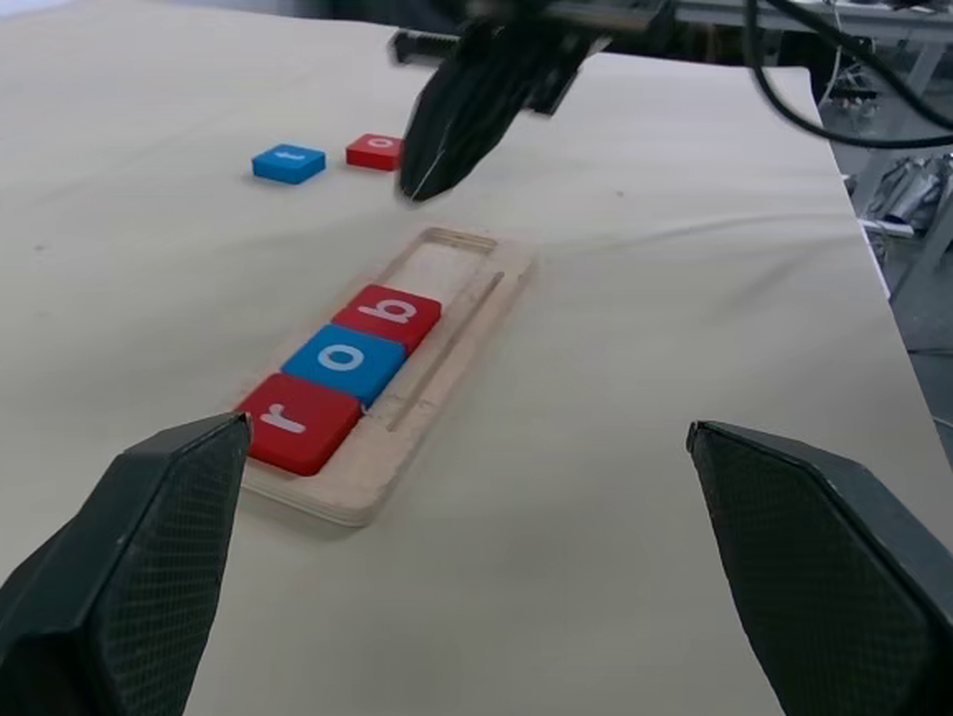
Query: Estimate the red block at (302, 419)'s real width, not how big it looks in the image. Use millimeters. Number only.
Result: 30
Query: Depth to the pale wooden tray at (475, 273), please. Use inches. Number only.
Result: 9.9
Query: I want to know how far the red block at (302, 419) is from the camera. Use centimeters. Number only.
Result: 17.4
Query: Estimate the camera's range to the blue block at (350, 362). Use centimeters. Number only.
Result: 19.7
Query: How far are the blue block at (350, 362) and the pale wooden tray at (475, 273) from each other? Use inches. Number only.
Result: 3.1
